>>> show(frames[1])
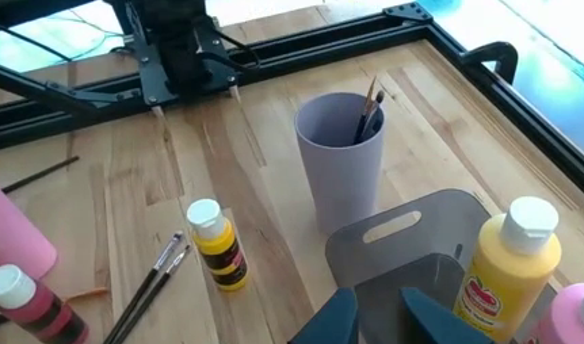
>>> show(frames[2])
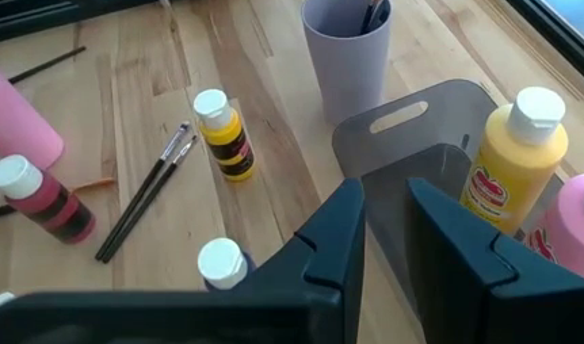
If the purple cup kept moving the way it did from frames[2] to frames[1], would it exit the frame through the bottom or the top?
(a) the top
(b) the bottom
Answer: b
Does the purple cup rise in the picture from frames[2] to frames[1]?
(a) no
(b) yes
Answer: a
